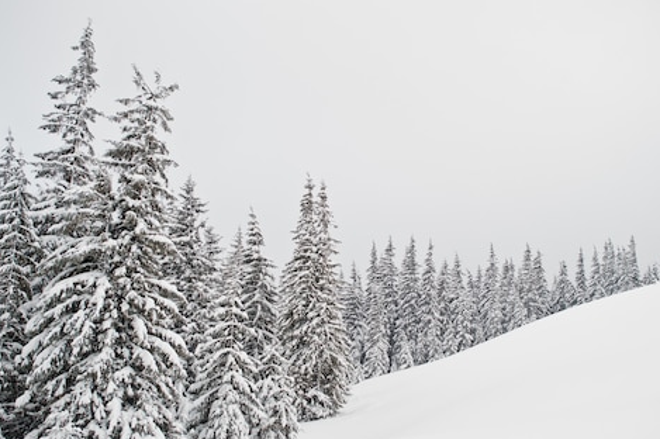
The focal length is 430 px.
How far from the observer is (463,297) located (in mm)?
63177

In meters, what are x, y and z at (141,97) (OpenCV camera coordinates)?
(-6.58, -4.24, 15.58)

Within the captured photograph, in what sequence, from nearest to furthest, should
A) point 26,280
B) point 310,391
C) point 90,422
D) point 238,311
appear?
1. point 90,422
2. point 26,280
3. point 238,311
4. point 310,391

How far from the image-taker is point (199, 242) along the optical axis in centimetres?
2351

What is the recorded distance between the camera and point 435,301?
2355 inches

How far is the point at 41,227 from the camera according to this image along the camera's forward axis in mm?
17222

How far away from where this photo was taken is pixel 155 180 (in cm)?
1526

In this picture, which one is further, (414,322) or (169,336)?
(414,322)

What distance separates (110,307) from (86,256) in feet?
7.15

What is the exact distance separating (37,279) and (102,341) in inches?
173

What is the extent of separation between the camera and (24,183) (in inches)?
648

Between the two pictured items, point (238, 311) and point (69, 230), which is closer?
point (69, 230)

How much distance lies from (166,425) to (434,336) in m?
48.4

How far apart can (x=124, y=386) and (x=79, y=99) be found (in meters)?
10.5

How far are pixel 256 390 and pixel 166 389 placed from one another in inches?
260

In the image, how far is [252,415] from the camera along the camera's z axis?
770 inches

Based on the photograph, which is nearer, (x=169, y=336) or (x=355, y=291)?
(x=169, y=336)

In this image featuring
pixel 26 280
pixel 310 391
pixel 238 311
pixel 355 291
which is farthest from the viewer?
pixel 355 291

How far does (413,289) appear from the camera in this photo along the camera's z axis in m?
60.2

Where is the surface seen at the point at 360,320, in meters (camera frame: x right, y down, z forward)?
(4.37, 14.02, 59.67)

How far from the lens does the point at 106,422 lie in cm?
1329

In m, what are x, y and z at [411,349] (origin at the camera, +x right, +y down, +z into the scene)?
(11.44, 18.19, 59.57)

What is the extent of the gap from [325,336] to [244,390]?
10.3 m
